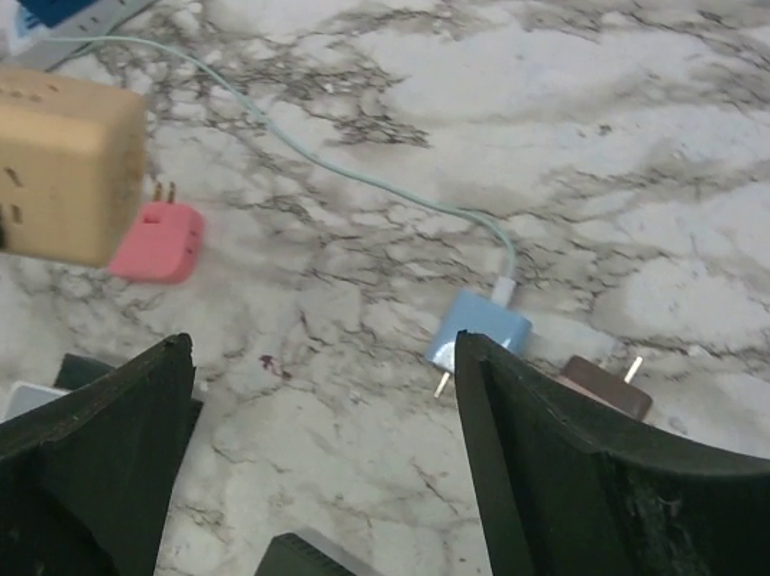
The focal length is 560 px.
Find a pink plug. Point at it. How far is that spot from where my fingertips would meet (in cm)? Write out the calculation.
Where the fingertips would meet: pixel (326, 347), depth ≈ 14.9 cm
Pink plug: pixel (158, 254), depth ≈ 38.1 cm
Ahead = object depth - fingertip depth = 38.1 - 14.9 = 23.2 cm
Right of the fingertips ≈ -12.3 cm
Down from the fingertips ≈ -3.3 cm
Distance = √(ahead² + right² + down²) = √(23.2² + (-12.3)² + (-3.3)²) = 26.5 cm
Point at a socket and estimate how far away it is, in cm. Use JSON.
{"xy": [46, 148], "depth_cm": 18.1}
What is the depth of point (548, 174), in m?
0.329
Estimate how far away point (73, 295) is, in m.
0.416
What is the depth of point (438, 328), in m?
0.322
